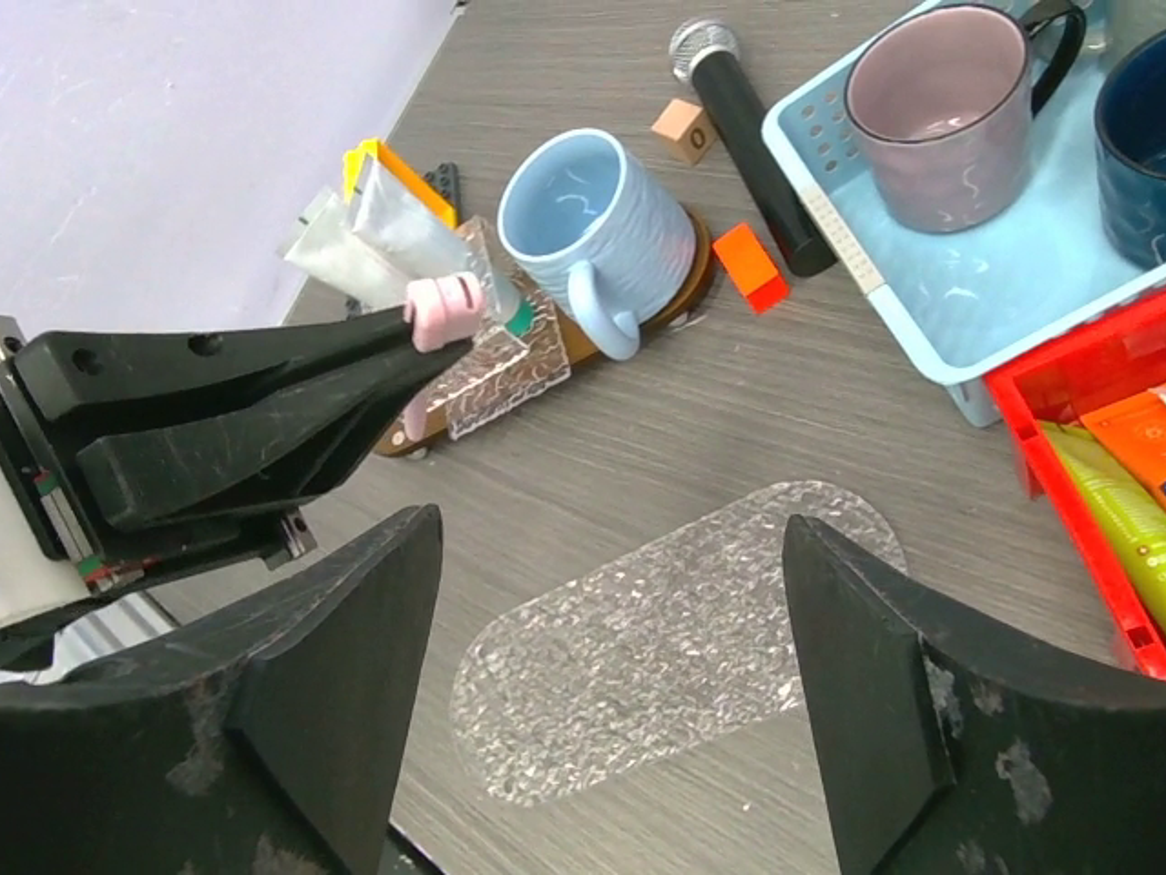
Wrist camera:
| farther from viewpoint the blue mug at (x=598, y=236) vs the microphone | microphone |
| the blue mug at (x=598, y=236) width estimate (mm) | 126 |
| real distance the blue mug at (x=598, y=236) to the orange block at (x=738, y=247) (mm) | 104 |
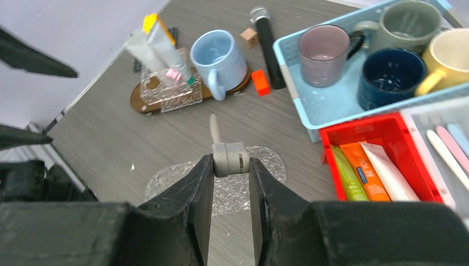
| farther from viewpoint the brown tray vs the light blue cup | brown tray |
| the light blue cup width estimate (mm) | 95 |
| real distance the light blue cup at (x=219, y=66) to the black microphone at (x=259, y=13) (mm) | 213 |
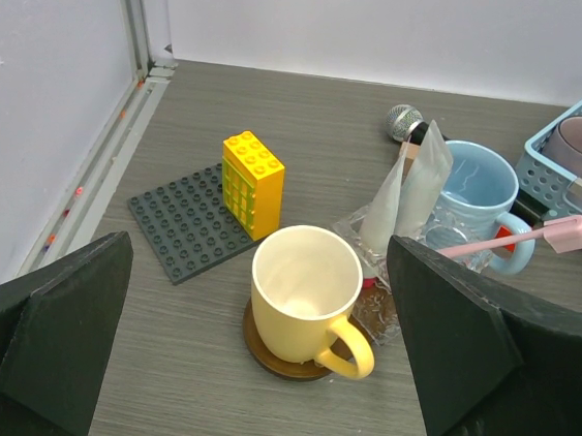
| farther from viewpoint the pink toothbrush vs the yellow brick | yellow brick |
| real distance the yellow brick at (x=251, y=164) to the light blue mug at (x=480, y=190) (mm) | 245 |
